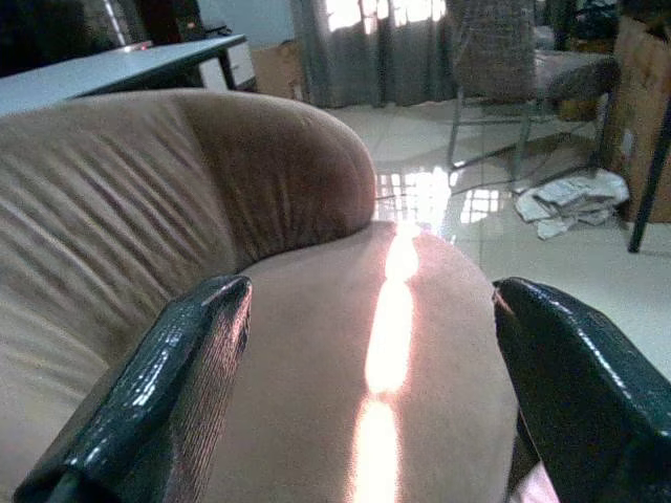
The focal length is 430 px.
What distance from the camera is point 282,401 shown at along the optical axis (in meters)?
0.525

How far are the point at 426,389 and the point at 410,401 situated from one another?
2.8cm

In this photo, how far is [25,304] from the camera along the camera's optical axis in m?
0.497

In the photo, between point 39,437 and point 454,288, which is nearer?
point 39,437

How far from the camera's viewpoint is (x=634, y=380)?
64 mm

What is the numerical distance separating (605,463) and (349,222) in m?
0.823

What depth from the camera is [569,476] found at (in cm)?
7.3

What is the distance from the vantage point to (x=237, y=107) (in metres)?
0.805

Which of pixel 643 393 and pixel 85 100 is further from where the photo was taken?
pixel 85 100

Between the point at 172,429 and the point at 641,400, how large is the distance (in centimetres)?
6.8

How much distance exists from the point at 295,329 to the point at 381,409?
0.195 m

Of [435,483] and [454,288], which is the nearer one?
[435,483]

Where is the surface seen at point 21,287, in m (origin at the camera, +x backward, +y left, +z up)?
(-0.505, 0.376, -0.040)

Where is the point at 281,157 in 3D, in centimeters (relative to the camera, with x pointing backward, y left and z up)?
(-81.2, 11.0, 18.1)

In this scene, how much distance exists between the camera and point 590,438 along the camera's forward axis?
68mm

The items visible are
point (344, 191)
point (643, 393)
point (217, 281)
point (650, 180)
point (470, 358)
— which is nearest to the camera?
point (643, 393)

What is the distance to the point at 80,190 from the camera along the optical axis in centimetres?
61.9

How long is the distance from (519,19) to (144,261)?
134.8 cm

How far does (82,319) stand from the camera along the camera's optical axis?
1.824ft

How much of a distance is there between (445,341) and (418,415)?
0.126 m

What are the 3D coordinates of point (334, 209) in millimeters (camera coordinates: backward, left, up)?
(-860, 10, 89)

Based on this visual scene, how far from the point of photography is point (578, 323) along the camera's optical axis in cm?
7.6

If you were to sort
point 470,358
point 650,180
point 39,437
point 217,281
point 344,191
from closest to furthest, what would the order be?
point 217,281 < point 39,437 < point 470,358 < point 344,191 < point 650,180
